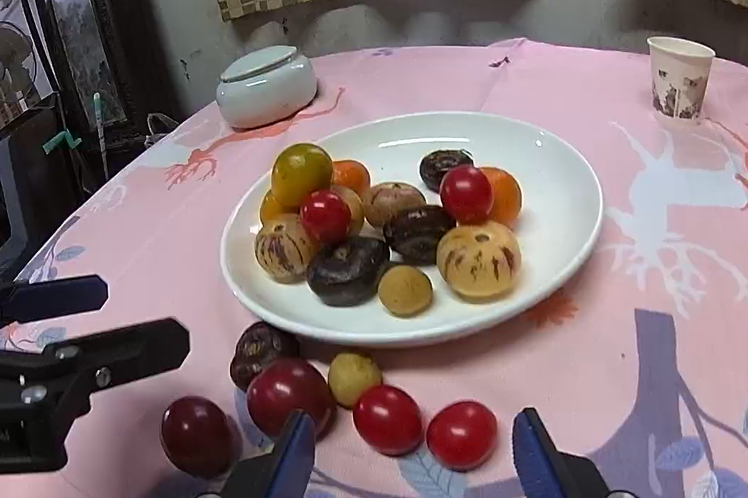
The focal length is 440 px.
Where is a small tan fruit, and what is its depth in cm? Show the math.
Location: (354, 378)
Edge pixels: (331, 392), (371, 359)
Apparent size = √((371 − 331)² + (392 − 359)²) = 52 px
Actual size ≈ 2.5 cm
Distance = focal length × actual size ÷ apparent size = 440 × 2.5 ÷ 52 = 21.2 cm
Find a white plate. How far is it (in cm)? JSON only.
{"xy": [558, 177], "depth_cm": 29.6}
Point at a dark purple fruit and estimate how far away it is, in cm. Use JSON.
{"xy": [261, 349], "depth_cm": 22.8}
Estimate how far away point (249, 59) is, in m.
0.485
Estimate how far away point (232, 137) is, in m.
0.513
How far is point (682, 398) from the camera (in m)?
0.185
